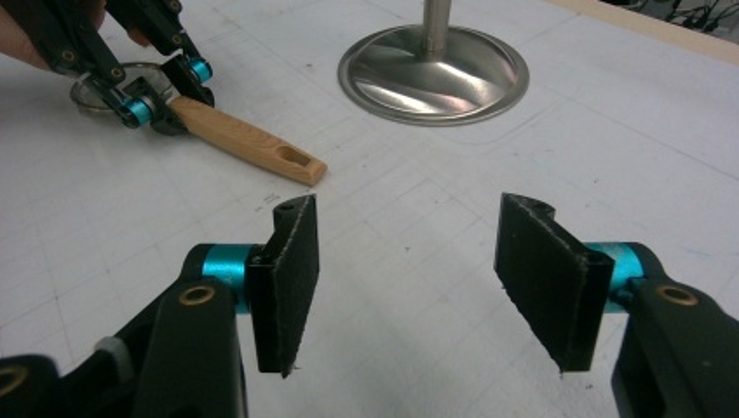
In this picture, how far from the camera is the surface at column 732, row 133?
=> 0.241 m.
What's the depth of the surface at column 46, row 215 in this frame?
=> 0.218 m.
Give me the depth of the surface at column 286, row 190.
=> 0.223 m.
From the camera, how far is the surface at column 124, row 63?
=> 0.326 m.
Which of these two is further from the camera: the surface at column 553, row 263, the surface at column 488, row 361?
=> The surface at column 488, row 361.
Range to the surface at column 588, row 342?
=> 0.074 m.
